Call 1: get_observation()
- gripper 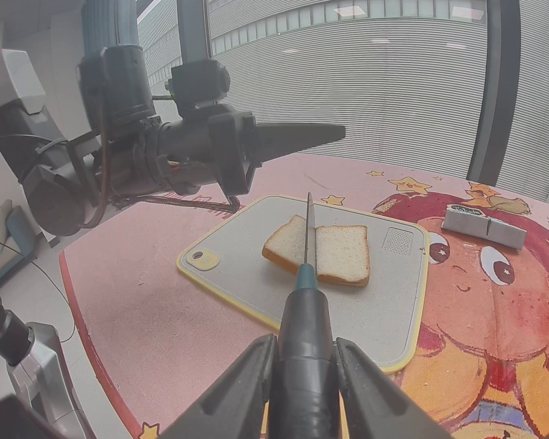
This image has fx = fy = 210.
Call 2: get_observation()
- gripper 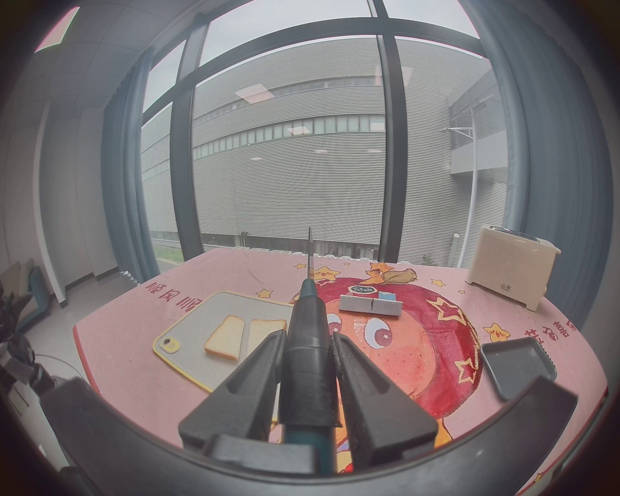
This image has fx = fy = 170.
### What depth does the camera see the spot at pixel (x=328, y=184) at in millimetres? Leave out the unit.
881

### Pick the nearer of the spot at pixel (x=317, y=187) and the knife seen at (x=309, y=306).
knife seen at (x=309, y=306)

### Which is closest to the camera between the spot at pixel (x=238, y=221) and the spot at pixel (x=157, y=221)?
spot at pixel (x=238, y=221)

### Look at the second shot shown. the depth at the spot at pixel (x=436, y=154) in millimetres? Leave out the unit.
638

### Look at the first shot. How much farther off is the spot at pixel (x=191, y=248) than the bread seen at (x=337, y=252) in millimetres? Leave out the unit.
60

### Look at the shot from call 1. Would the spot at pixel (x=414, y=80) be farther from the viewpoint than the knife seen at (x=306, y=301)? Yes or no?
yes

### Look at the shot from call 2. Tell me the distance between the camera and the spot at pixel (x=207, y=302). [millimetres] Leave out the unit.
315

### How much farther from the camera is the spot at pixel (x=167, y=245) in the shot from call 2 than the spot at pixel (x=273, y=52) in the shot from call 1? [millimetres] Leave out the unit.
546

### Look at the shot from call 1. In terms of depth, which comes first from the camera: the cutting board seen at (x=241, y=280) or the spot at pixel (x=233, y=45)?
cutting board seen at (x=241, y=280)

